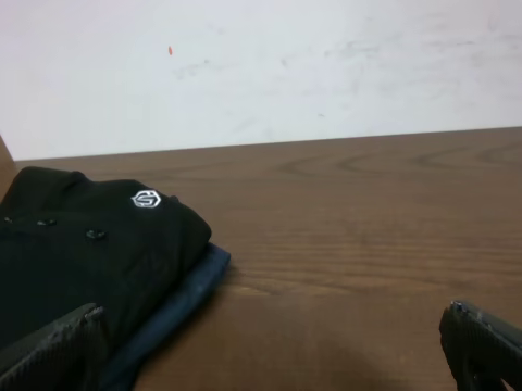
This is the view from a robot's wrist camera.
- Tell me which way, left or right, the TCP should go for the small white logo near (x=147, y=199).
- Left
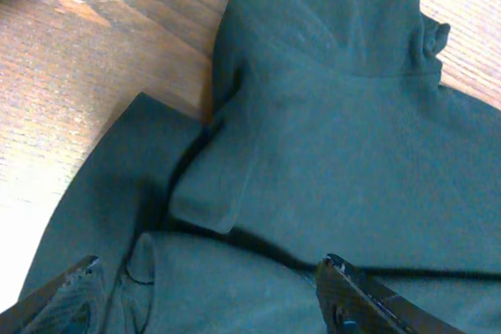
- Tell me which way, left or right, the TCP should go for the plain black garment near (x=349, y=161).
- Right
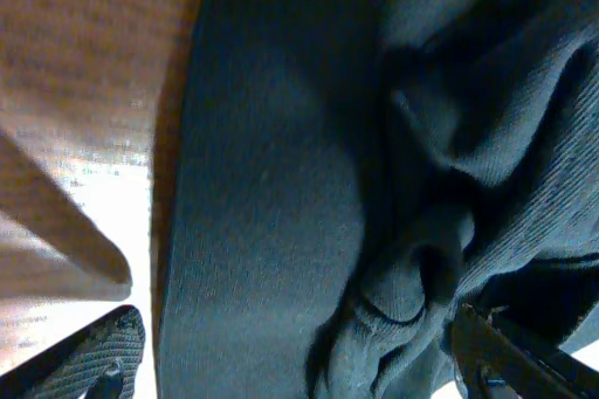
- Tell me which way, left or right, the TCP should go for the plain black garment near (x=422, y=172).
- Right
